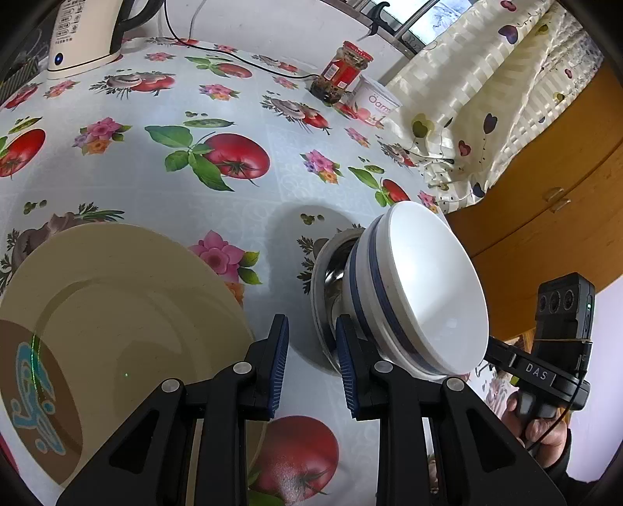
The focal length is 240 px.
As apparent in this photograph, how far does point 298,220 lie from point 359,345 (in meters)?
0.14

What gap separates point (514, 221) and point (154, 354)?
44.31 inches

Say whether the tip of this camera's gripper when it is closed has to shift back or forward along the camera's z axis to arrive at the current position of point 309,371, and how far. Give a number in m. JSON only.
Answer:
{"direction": "forward", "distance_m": 0.019}

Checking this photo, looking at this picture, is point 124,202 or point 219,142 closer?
point 124,202

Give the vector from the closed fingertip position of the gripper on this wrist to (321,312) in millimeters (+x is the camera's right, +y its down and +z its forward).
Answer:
(7, -6, 3)

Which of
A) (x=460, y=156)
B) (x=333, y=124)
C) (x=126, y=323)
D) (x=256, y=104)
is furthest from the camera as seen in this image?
(x=460, y=156)

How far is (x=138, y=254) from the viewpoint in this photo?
9.7 centimetres

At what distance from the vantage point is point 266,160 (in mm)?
221

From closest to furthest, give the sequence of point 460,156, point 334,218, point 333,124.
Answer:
point 334,218 → point 333,124 → point 460,156

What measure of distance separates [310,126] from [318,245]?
0.21m

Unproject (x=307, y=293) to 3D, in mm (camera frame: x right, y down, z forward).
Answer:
(-2, 24, 177)

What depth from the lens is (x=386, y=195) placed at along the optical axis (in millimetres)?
319

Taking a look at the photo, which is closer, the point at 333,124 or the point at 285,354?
the point at 285,354

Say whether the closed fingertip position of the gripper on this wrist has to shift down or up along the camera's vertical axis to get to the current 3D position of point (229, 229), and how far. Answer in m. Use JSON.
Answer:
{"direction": "up", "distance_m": 0.058}

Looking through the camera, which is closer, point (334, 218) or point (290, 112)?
point (334, 218)

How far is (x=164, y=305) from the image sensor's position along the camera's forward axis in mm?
100

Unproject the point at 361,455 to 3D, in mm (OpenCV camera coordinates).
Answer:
(39, 146, 134)

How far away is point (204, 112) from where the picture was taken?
0.684 feet

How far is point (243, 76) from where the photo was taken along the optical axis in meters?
0.30

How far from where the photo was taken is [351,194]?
269 millimetres

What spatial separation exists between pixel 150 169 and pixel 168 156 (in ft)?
0.07

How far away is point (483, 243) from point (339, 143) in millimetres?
879

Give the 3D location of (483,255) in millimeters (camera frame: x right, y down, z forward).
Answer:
(752, -24, 838)

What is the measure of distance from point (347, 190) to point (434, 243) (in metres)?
0.14

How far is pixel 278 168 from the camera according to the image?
224mm

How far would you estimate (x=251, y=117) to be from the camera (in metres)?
0.24

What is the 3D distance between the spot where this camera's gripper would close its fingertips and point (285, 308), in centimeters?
3.6
